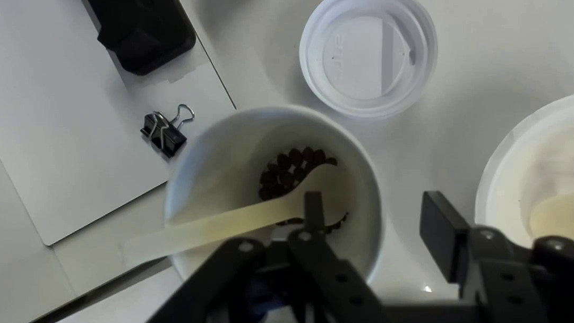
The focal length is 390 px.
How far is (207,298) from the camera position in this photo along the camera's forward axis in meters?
0.096

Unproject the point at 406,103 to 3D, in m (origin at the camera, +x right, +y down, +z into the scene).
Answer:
(0.085, -0.041, 0.274)

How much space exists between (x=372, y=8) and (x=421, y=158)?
0.117 m

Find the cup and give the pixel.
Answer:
(216,148)

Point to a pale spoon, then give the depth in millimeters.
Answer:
[200, 230], 159 millimeters

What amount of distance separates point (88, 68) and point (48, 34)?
47mm

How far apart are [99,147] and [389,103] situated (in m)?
0.238

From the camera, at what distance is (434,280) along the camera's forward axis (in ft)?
0.965

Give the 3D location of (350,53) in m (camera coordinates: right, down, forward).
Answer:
(0.047, -0.080, 0.288)

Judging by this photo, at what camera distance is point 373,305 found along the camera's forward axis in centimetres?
8.6

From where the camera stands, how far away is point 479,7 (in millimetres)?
289

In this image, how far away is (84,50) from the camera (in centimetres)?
33.5

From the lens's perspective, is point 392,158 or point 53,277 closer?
point 392,158

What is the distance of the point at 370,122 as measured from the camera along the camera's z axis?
0.302 meters

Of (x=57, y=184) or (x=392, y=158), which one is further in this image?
(x=57, y=184)

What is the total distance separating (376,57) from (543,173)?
5.90 inches

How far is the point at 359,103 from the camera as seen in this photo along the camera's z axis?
28.5 cm

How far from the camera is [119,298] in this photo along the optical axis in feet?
0.759

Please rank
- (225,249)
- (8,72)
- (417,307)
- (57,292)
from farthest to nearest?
1. (8,72)
2. (57,292)
3. (225,249)
4. (417,307)
